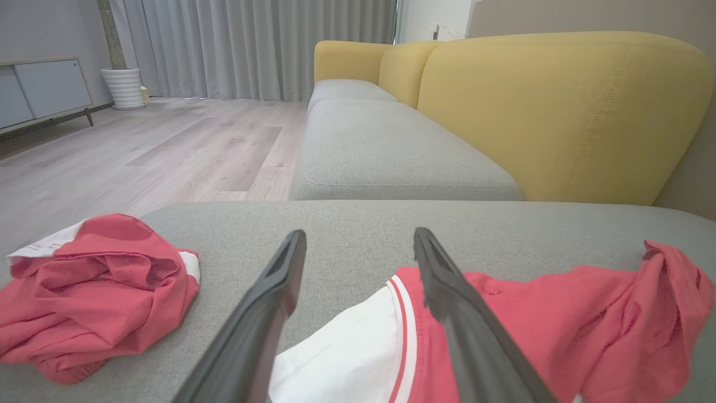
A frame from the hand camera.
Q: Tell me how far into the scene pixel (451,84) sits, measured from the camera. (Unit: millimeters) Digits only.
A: 1156
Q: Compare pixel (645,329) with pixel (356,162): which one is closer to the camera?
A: pixel (645,329)
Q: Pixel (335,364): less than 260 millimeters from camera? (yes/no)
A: yes
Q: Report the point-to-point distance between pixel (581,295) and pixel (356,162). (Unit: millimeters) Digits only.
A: 520
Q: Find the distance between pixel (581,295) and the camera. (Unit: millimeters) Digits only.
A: 205
